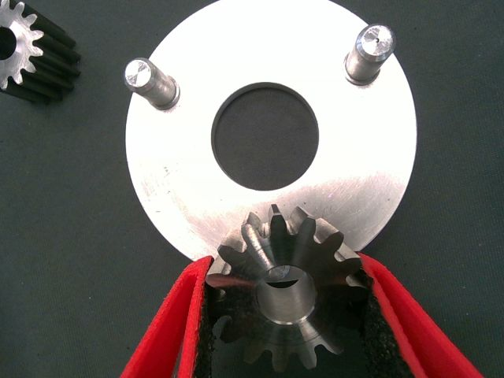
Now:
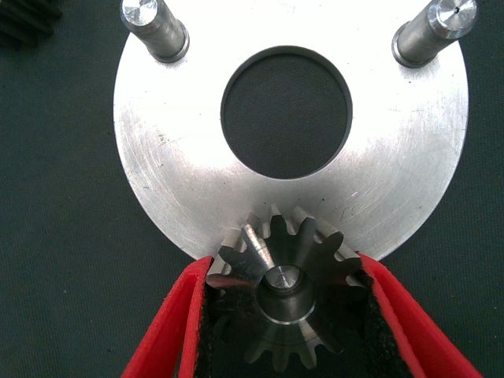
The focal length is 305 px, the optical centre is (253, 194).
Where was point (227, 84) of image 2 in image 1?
[214, 119]
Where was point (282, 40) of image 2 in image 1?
[253, 78]
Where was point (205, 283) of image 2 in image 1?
on the gripper
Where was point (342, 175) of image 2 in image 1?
[318, 180]
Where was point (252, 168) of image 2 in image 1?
[242, 184]
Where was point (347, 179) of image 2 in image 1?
[320, 186]
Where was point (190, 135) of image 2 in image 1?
[188, 161]
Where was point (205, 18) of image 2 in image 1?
[193, 68]
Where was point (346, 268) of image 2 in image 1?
on the gripper
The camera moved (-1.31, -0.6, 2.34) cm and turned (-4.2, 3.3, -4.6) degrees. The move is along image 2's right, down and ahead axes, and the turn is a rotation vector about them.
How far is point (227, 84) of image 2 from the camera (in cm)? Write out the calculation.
Same point in image 1: (214, 119)
Lens distortion: small
With the camera's turn undone = (214, 119) rotated by (4.2, -3.3, 4.6) degrees = (202, 90)
Disparity in x = 202 - 227 = -25 px
Pixels from centre = 202 - 253 = -51 px
Depth = (focal length · move right - pixels from centre · move ahead) / disparity = (305 · (-1.31) - (-51) · 2.34) / (-25) = (-399.55 - (-119.34)) / (-25) = -280.21 / (-25) = 11.2 cm
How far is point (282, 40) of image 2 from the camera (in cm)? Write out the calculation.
Same point in image 1: (253, 78)
Lens distortion: small
With the camera's turn undone = (253, 78) rotated by (4.2, -3.3, 4.6) degrees = (246, 51)
Disparity in x = 246 - 282 = -36 px
Pixels from centre = 246 - 253 = -7 px
Depth = (focal length · move right - pixels from centre · move ahead) / disparity = (305 · (-1.31) - (-7) · 2.34) / (-36) = (-399.55 - (-16.38)) / (-36) = -383.17 / (-36) = 10.6 cm
